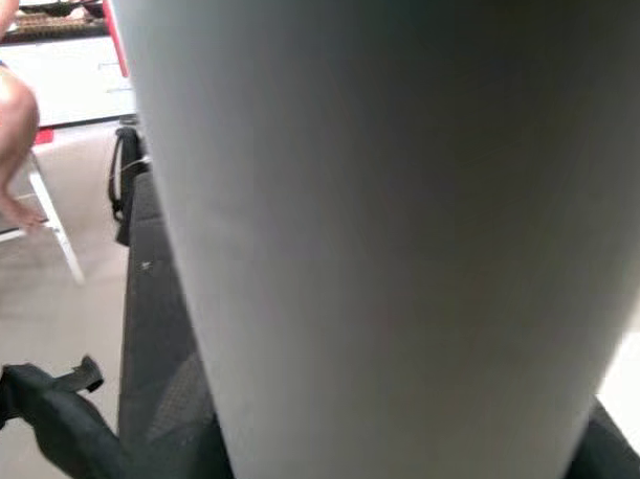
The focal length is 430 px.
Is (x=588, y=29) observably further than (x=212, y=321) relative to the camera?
No

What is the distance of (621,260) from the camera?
46mm

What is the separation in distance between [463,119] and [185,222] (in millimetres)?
33

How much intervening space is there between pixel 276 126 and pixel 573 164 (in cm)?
2.8

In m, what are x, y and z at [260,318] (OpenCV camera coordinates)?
(-0.007, 0.009, 0.050)

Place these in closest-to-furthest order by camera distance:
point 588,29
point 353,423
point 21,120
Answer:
point 588,29, point 353,423, point 21,120

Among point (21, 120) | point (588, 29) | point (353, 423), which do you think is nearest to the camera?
point (588, 29)

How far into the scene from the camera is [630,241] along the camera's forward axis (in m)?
0.045

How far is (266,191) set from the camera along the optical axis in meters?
0.043

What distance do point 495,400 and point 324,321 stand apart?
0.079 ft

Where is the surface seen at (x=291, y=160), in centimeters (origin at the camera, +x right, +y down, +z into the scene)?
(-0.3, -0.8, 4.1)

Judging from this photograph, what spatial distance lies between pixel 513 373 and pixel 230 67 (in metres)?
0.046

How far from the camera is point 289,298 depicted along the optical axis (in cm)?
4.8

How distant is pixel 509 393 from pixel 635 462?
2.7 centimetres

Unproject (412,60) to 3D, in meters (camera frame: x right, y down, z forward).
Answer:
(0.008, -0.015, 0.035)

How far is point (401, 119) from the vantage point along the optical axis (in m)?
0.037

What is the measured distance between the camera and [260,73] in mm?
38

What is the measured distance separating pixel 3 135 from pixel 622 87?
1.195 m

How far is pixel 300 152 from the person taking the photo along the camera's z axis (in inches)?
1.58

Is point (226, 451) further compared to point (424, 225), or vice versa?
point (226, 451)

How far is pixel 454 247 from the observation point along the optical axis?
0.138 feet

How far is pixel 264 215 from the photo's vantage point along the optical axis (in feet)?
0.145
